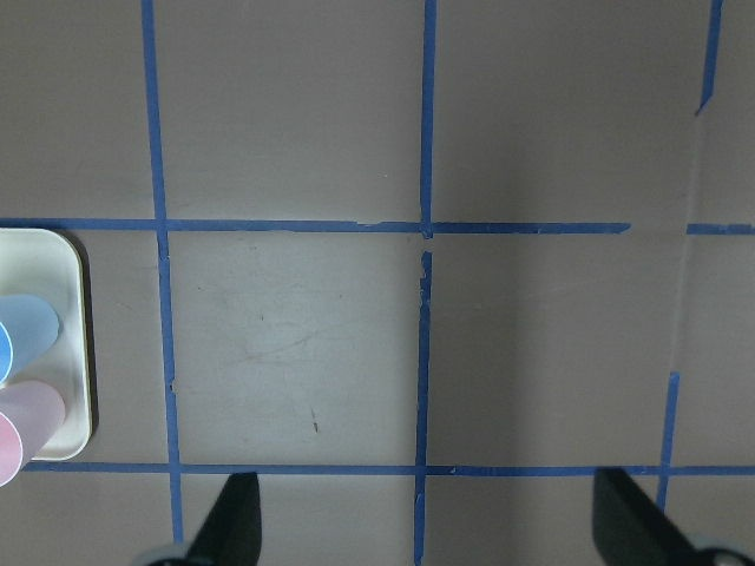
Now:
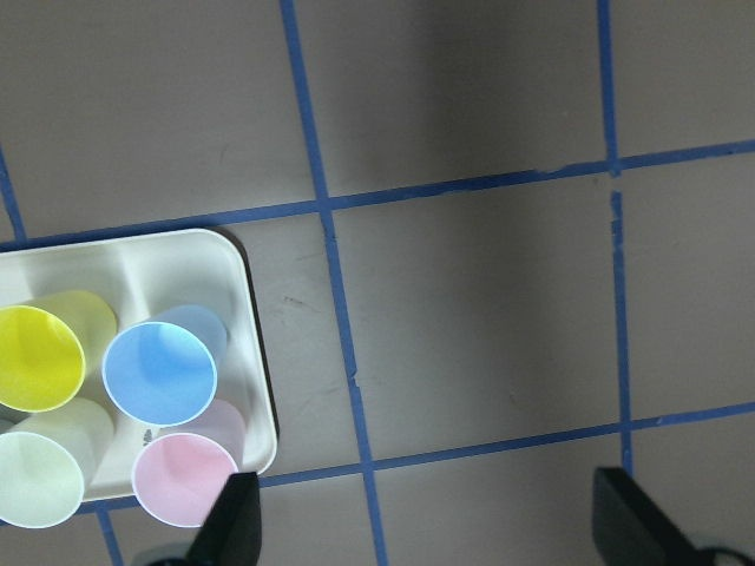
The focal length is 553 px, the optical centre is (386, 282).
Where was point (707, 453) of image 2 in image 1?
[497, 509]
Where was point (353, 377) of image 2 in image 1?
[170, 384]
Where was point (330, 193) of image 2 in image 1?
[168, 216]
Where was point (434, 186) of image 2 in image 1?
[261, 224]
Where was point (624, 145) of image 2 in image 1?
[437, 212]
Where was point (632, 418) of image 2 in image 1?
[428, 463]
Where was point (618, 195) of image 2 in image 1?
[429, 255]
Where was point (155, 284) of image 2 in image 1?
[1, 272]
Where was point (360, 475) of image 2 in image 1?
[167, 475]
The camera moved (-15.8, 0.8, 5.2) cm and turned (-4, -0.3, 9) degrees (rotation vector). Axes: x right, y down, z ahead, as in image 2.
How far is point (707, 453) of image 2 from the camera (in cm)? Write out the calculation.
Match in image 1: (497, 509)
Lens distortion: small
Corrected for the turn = (497, 509) rotated by (4, 0.3, -9) degrees = (528, 446)
Parallax in x = 528 - 707 = -179 px
Pixels from centre = 528 - 386 = 142 px
Depth = (focal length * move right - pixels from centre * move ahead) / parallax = (553 * (-15.8) - 142 * 5.2) / (-179) = (-8737.4 - 738.4) / (-179) = -9475.8 / (-179) = 52.9 cm
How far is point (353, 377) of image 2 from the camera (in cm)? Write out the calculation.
Match in image 1: (170, 384)
Lens distortion: small
Corrected for the turn = (170, 384) rotated by (4, 0.3, -9) degrees = (191, 376)
Parallax in x = 191 - 353 = -162 px
Pixels from centre = 191 - 386 = -195 px
Depth = (focal length * move right - pixels from centre * move ahead) / parallax = (553 * (-15.8) - (-195) * 5.2) / (-162) = (-8737.4 - (-1014)) / (-162) = -7723.4 / (-162) = 47.7 cm
